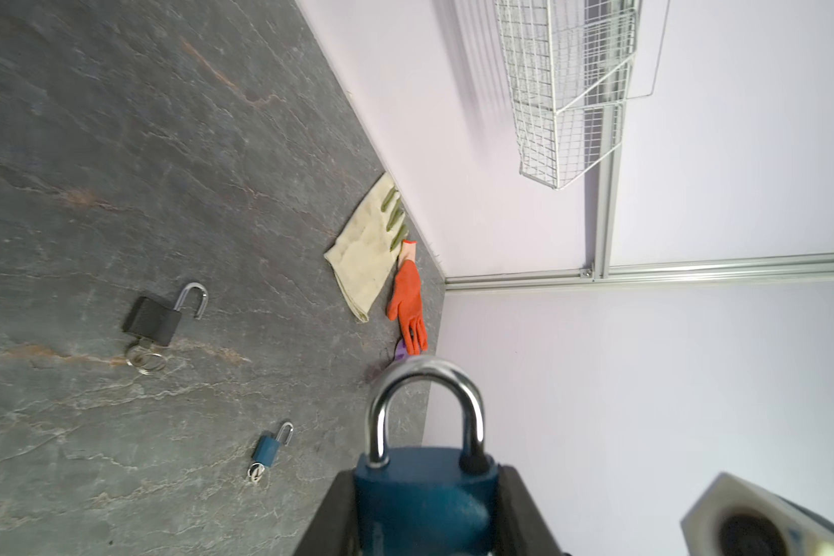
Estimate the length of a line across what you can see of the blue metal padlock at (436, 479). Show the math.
Physical size ≈ 3.5 cm
Edges: (355, 479), (496, 479)
Size in pixels = 496 − 355 = 141 px
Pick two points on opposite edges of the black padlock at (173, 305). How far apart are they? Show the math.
Physical size ≈ 6.6 cm
Edges: (137, 336), (199, 283)
Size in pixels = √((199 − 137)² + (336 − 283)²) = 82 px
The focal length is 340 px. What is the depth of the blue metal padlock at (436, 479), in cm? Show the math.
Distance = focal length × physical size ÷ size in pixels = 340 × 3.5 ÷ 141 = 8.4 cm
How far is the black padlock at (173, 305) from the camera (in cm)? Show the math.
Distance = focal length × physical size ÷ size in pixels = 340 × 6.6 ÷ 82 = 27.4 cm
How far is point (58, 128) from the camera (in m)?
0.23
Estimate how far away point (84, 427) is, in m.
0.24
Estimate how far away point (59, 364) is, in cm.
22.7
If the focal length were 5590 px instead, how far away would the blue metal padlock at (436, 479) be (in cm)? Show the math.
Distance = focal length × physical size ÷ size in pixels = 5590 × 3.5 ÷ 141 = 138.8 cm
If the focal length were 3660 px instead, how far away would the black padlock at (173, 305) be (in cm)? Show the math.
Distance = focal length × physical size ÷ size in pixels = 3660 × 6.6 ÷ 82 = 294.6 cm
